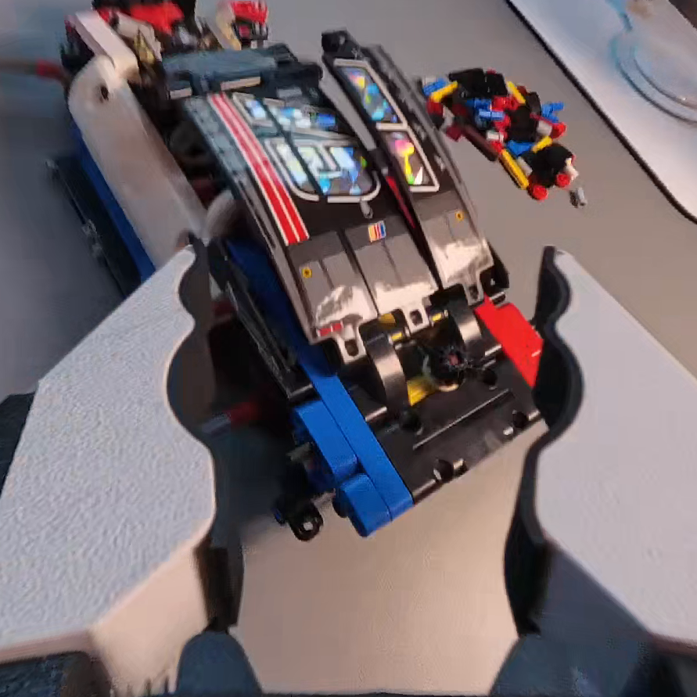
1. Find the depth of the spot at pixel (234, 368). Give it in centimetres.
19.6
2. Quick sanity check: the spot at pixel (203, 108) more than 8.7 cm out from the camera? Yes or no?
yes
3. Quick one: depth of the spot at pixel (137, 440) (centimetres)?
8.5
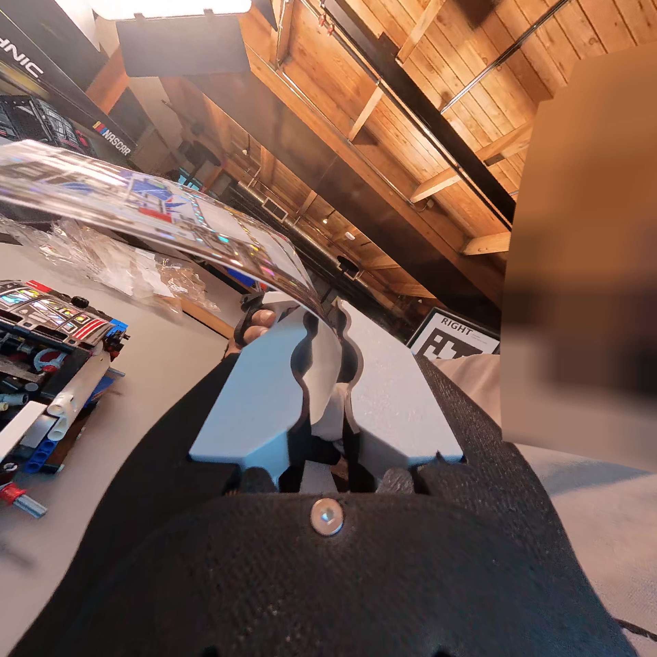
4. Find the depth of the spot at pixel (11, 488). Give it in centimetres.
14.1
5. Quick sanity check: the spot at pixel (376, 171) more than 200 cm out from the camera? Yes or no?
yes
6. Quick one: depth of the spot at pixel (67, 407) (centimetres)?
17.0
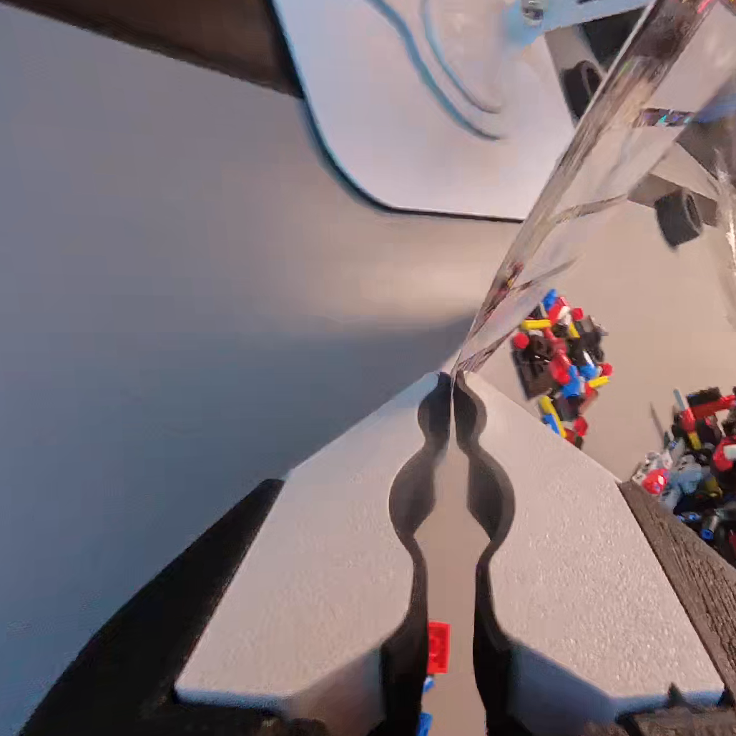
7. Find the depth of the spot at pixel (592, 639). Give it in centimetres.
6.4
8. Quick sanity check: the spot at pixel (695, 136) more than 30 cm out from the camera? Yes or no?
yes
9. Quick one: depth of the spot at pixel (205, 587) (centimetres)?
7.8
